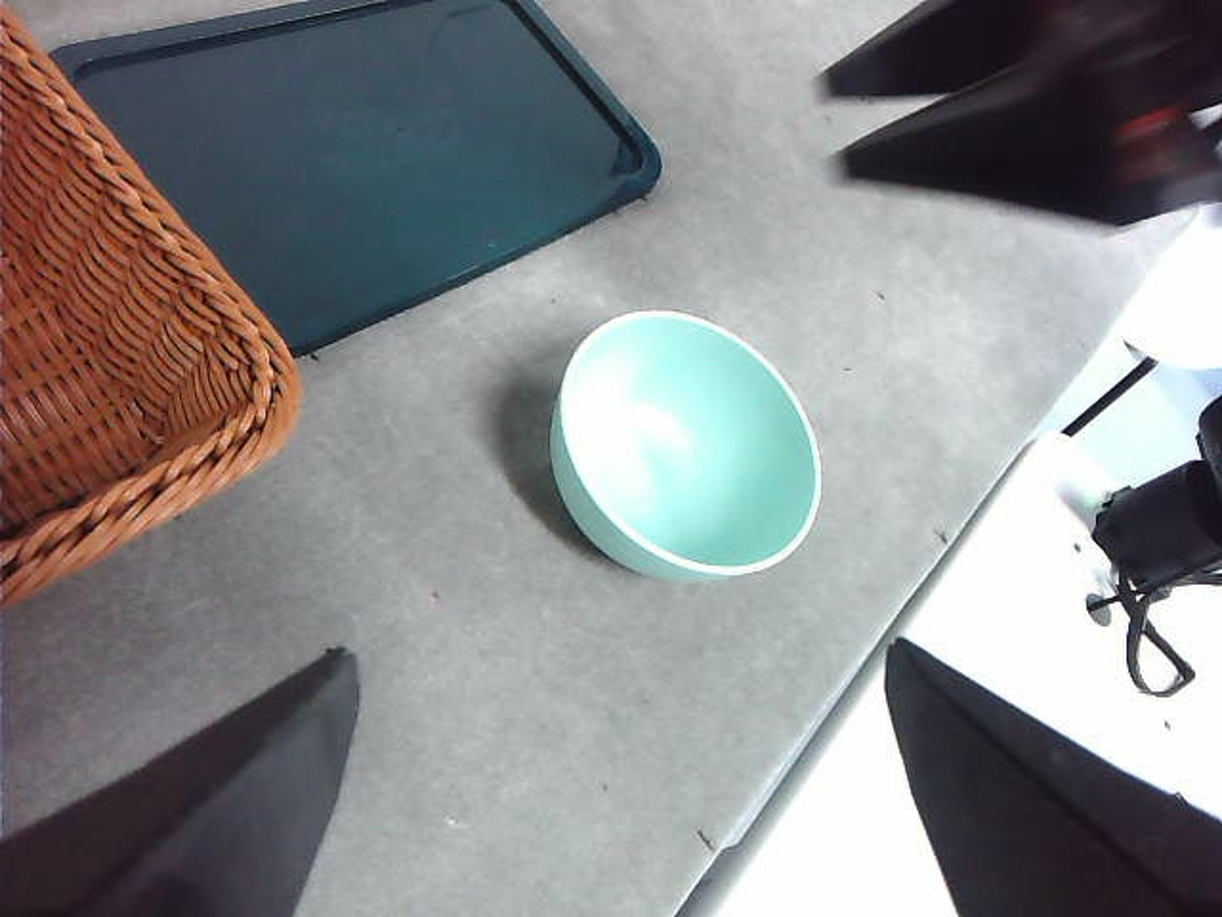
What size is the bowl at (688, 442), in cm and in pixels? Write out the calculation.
Real size ≈ 12.0 cm
Edge pixels: (550, 445), (816, 445)
Apparent size = 816 − 550 = 266 px
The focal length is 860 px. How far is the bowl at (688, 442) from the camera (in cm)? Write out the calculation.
Distance = focal length × real size ÷ apparent size = 860 × 12.0 ÷ 266 = 38.8 cm
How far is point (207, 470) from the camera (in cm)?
25.4
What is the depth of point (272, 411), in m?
0.271
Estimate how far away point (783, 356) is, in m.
0.482
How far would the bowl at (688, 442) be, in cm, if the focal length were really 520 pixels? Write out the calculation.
Distance = focal length × real size ÷ apparent size = 520 × 12.0 ÷ 266 = 23.5 cm
